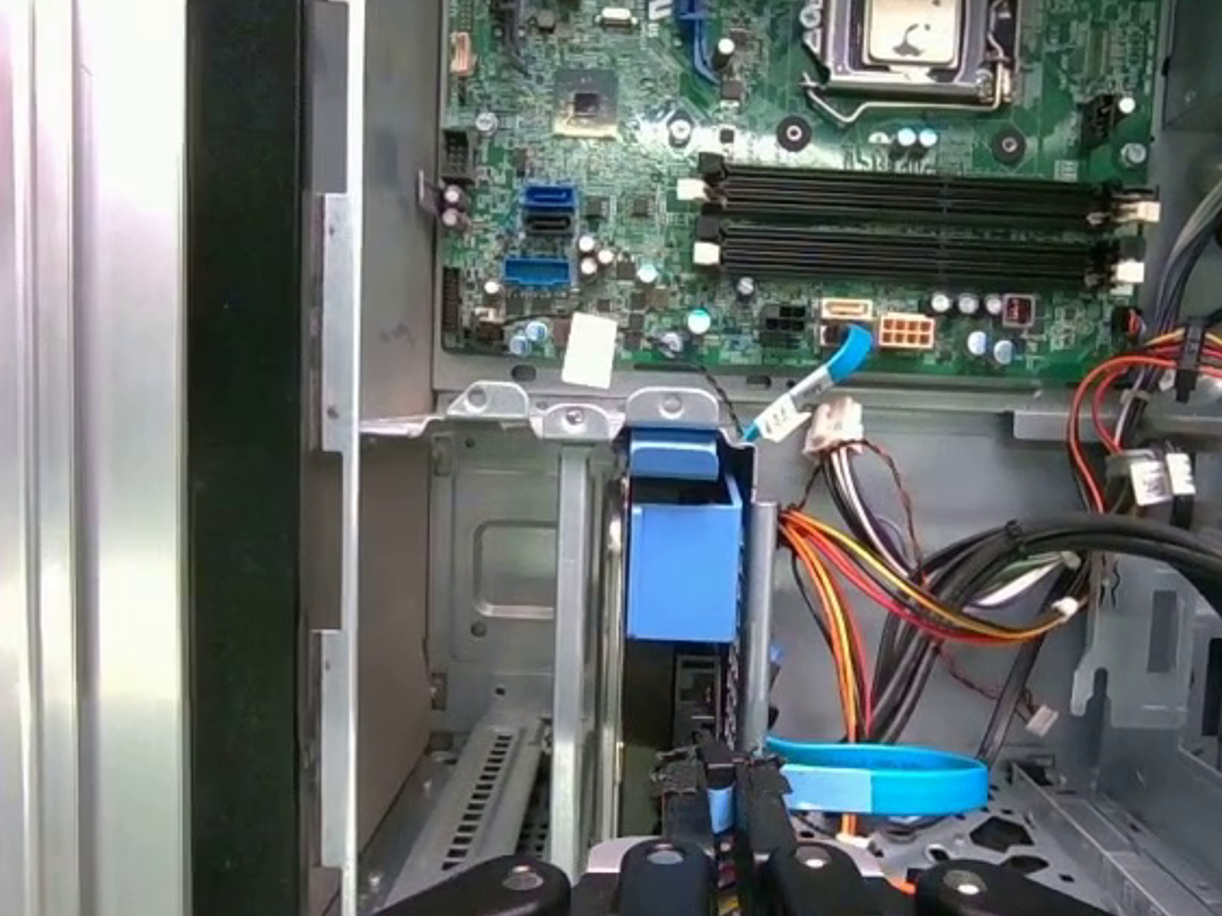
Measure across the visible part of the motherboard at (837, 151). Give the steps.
Physical size ≈ 24.6 cm
Edge pixels: (443, 141), (1146, 159)
Size in the image = √((1146 − 443)² + (159 − 141)²) = 703 px
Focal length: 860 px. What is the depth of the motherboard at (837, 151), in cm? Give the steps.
Distance = focal length × physical size ÷ size in the image = 860 × 24.6 ÷ 703 = 30.1 cm
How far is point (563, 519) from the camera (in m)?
0.169
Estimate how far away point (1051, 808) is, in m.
0.292
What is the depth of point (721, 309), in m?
0.304
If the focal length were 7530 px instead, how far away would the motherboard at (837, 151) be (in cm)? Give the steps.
Distance = focal length × physical size ÷ size in the image = 7530 × 24.6 ÷ 703 = 263.5 cm
